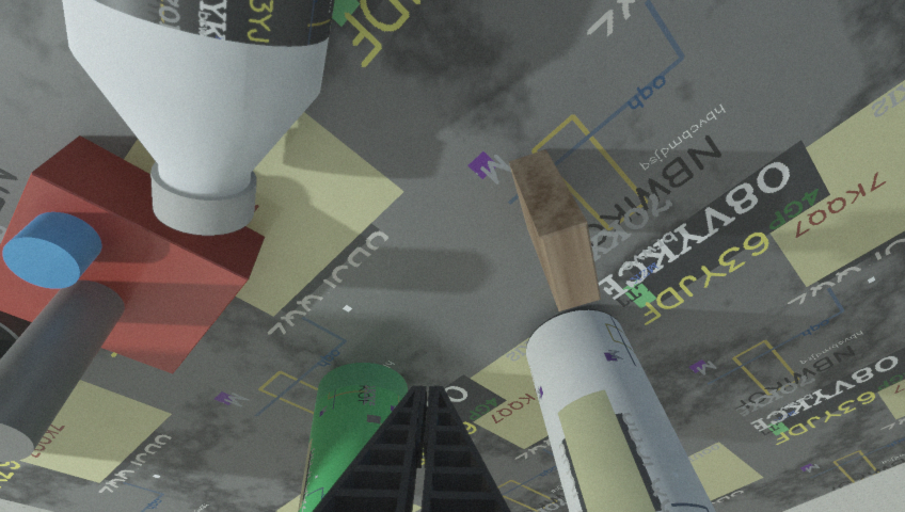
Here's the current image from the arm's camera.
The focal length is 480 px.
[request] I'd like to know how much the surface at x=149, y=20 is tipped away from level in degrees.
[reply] 6°.
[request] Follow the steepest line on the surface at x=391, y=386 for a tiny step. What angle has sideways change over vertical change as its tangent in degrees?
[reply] 1°.
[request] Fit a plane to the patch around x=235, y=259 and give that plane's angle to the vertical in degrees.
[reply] 0°.
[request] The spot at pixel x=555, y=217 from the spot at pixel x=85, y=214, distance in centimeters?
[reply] 15.6 cm.
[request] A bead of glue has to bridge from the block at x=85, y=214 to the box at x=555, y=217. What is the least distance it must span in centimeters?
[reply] 10.8 cm.
